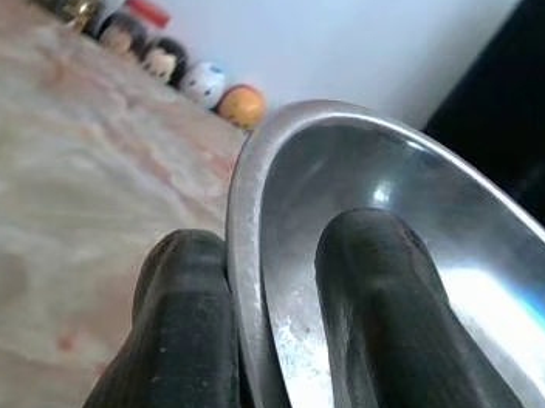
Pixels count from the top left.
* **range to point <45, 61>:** 24.6 inches
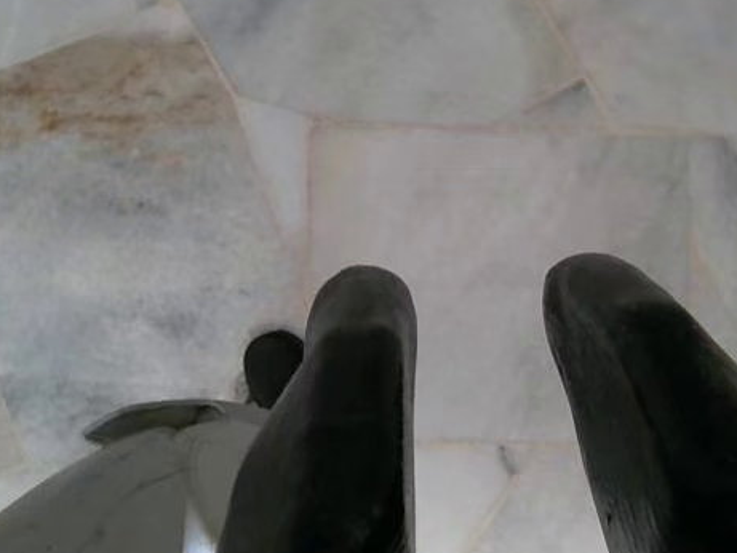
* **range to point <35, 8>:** 26.4 inches
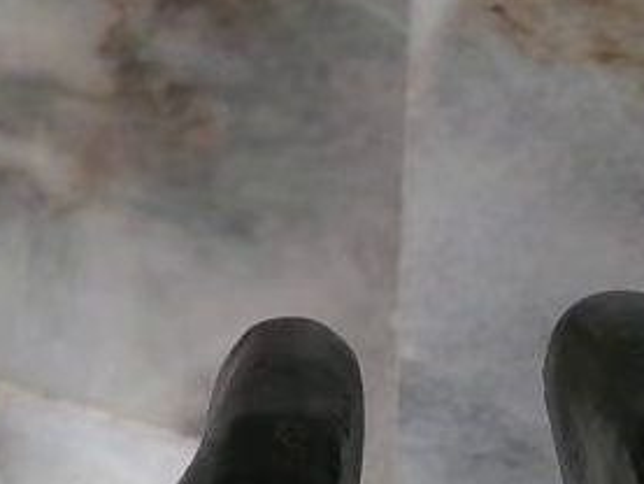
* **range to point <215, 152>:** 25.8 inches
